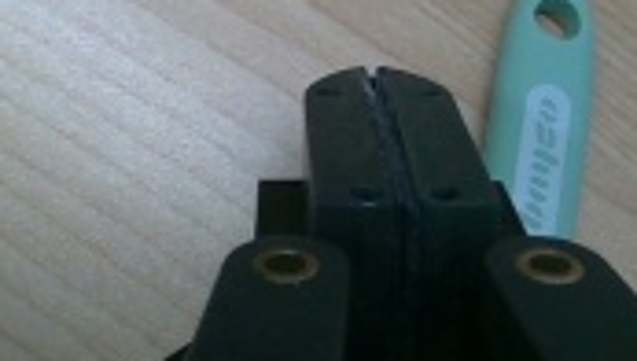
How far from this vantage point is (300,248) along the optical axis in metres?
0.074

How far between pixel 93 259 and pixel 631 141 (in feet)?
0.278

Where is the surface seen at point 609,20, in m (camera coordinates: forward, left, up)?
(0.132, -0.049, 0.027)

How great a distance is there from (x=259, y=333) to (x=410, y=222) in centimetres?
2.1

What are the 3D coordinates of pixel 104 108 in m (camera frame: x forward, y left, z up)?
(0.120, 0.032, 0.011)

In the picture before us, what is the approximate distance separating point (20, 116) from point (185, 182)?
2.7 cm

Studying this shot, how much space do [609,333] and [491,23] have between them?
76mm

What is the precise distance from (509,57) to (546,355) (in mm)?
73

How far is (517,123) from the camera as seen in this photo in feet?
0.398

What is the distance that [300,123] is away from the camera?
0.402 feet

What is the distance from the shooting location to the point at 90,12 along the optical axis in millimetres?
122

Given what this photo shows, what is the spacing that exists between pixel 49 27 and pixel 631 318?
0.306ft

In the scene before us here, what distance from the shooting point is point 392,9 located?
0.128 m

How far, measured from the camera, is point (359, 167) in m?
0.082

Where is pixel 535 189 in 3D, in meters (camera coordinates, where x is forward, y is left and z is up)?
(0.119, -0.032, -0.001)

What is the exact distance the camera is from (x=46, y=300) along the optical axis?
0.372 ft

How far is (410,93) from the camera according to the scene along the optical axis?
9.6cm

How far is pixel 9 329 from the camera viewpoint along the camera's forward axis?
112 millimetres
